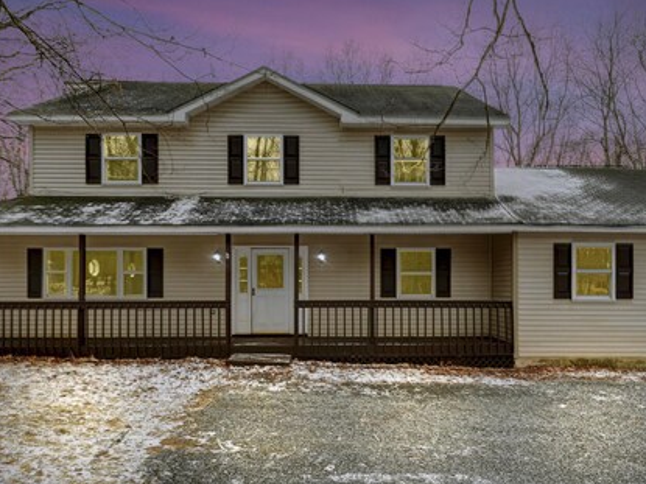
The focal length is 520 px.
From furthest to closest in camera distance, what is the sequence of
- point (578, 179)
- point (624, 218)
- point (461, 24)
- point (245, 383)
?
point (578, 179)
point (624, 218)
point (245, 383)
point (461, 24)

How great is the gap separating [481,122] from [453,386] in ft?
22.2

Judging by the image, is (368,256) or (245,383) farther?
(368,256)

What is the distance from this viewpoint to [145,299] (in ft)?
41.5

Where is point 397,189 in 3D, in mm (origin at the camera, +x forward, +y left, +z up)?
(13072, -1889, 1323)

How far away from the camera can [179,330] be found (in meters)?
12.5

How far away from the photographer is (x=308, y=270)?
12.8 metres

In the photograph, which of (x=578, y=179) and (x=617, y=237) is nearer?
(x=617, y=237)

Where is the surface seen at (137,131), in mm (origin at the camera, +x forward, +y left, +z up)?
(12767, 4481, 2661)

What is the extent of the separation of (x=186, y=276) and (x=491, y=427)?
8354mm

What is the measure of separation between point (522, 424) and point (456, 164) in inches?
305

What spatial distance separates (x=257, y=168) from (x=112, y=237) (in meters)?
3.85

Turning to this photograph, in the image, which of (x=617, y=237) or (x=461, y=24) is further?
(x=617, y=237)

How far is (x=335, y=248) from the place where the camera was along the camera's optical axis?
42.0ft

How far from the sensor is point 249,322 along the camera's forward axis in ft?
41.7

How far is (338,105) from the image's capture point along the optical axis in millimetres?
12679

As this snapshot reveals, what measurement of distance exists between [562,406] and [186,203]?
29.7 ft

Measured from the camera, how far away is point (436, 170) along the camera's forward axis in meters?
13.2

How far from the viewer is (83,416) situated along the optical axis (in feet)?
22.8

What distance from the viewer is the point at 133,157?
12.9 metres

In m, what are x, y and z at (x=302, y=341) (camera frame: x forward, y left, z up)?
(11.67, 0.46, -2.27)

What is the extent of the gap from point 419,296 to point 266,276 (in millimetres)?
3826

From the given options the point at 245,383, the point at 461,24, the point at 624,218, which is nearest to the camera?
the point at 461,24
